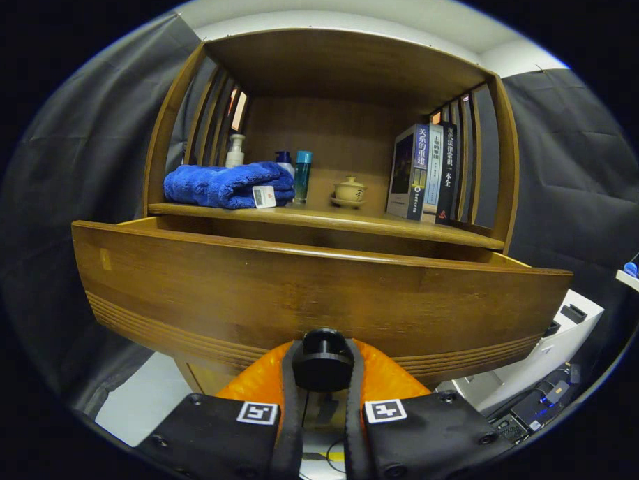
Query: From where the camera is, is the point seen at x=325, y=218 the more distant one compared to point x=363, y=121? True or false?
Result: False
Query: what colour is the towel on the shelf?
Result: The towel is blue.
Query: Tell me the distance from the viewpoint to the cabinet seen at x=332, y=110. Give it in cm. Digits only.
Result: 57.9
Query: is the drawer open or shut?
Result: Pulled open
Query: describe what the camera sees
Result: A gripper is in front of a wooden cabinet with a drawer, and the shelf above holds a towel, some bottles, a small lidded pot and a few books.
